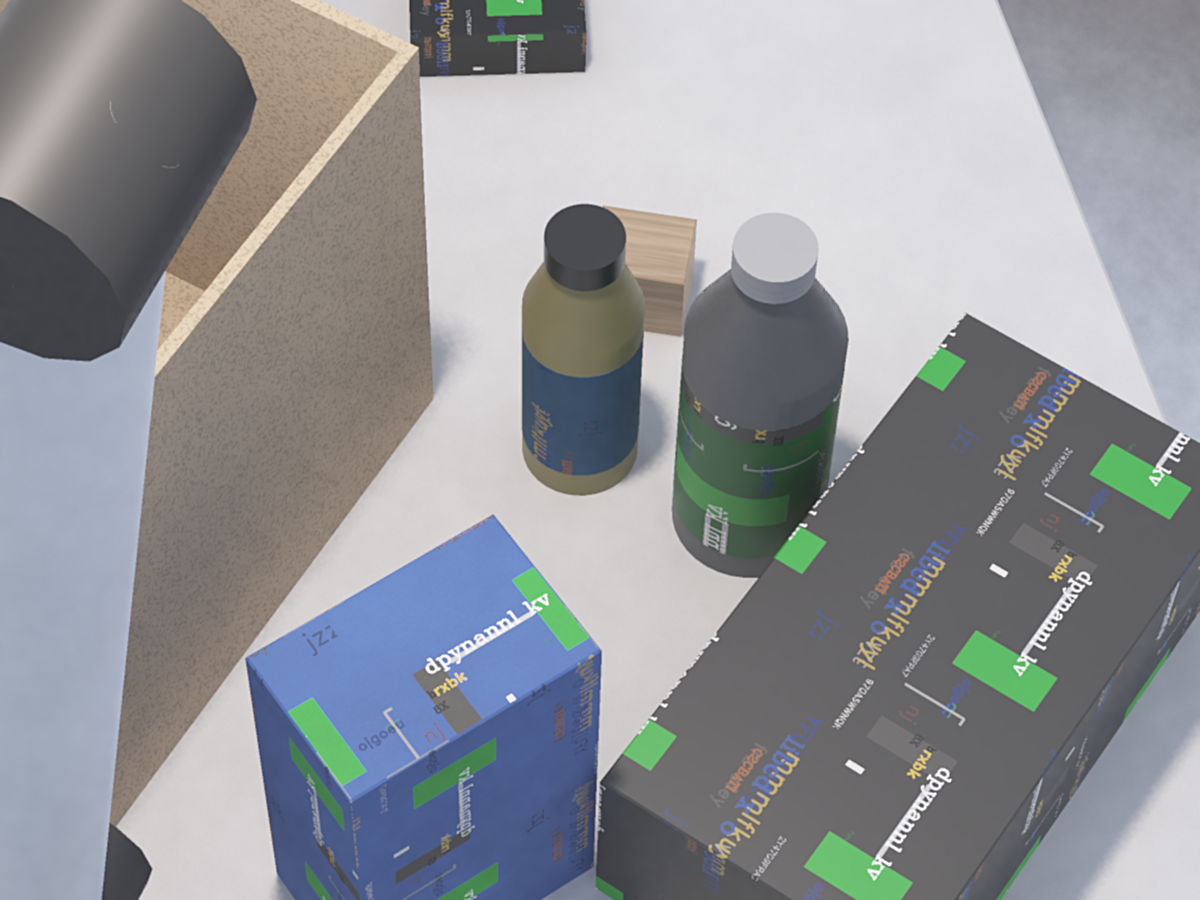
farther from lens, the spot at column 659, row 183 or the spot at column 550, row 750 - the spot at column 659, row 183
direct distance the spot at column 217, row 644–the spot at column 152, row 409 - 0.18 metres
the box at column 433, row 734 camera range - 1.07 metres
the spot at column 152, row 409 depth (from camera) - 1.09 metres
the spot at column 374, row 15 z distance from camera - 1.44 metres
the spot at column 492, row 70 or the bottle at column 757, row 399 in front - the bottle at column 757, row 399
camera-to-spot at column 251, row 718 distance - 1.26 metres
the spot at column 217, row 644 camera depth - 1.24 metres
